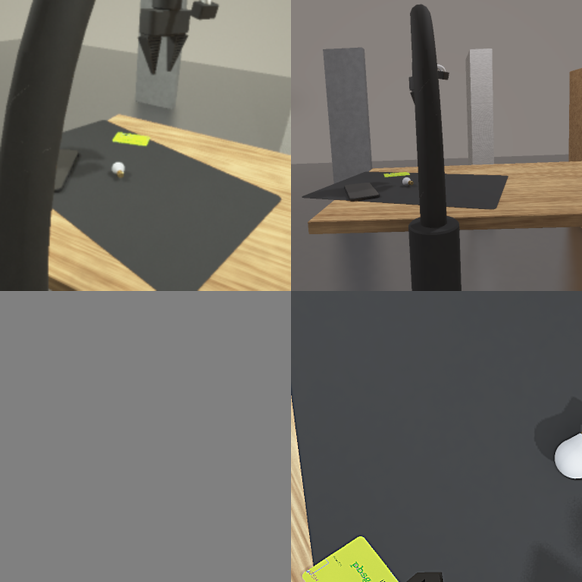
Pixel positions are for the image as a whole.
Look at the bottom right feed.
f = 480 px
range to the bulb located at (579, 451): 29.7 centimeters.
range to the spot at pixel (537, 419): 31.5 centimeters.
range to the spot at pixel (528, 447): 31.9 centimeters.
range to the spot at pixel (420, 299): 29.4 centimeters.
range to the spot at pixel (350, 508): 32.3 centimeters.
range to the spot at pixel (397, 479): 32.0 centimeters.
